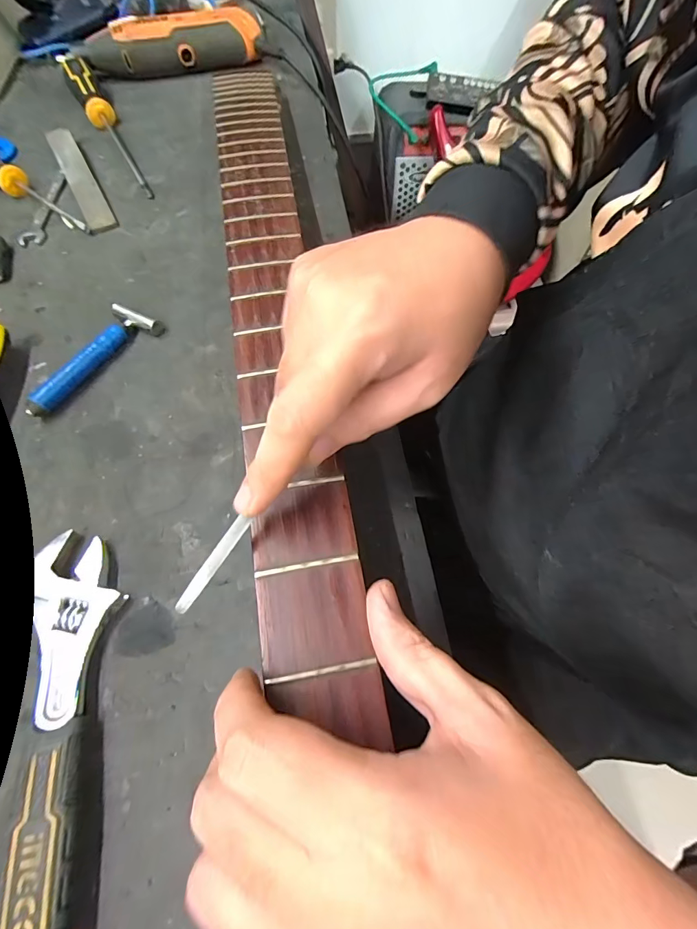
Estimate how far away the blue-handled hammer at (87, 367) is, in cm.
30.0
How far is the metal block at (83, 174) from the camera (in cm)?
40.1
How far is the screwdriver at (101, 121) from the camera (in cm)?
43.8
